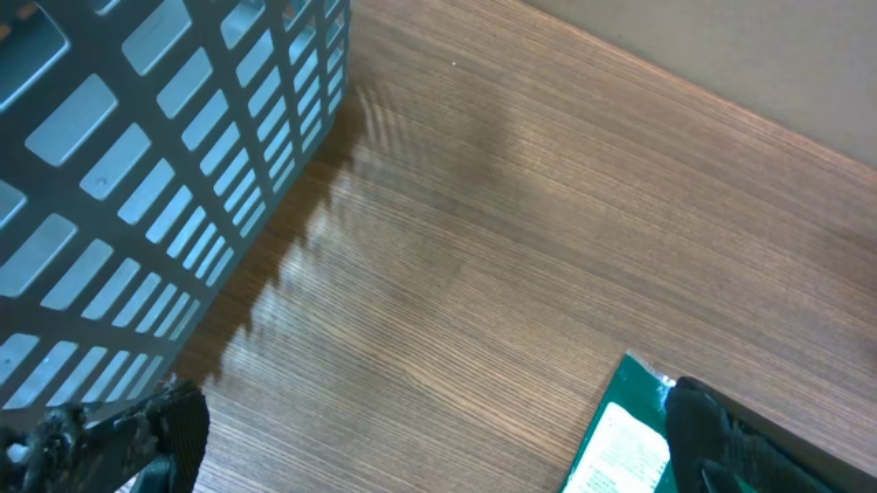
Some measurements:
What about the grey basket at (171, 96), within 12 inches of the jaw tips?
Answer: yes
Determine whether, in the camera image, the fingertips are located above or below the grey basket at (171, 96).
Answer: below
